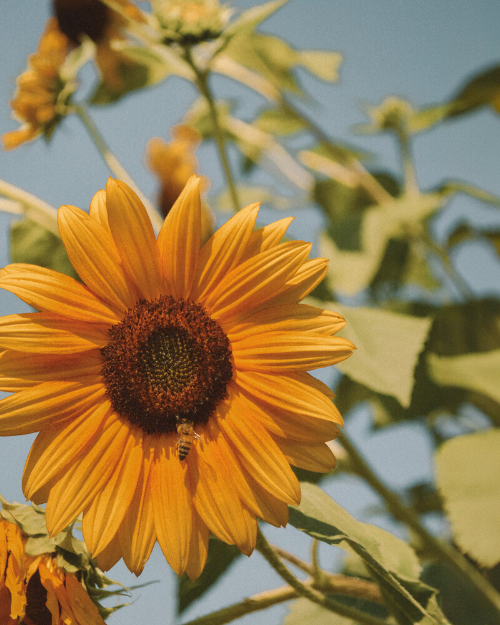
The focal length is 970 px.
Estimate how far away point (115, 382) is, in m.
0.315
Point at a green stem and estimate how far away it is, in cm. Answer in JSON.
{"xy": [217, 125], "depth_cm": 41.3}
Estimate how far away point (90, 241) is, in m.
0.300
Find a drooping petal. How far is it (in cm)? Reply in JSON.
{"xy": [172, 505], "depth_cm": 29.9}
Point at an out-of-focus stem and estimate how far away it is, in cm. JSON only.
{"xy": [115, 164], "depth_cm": 43.0}
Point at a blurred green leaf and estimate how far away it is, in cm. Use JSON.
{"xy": [383, 349], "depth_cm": 37.1}
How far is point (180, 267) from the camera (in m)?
0.306
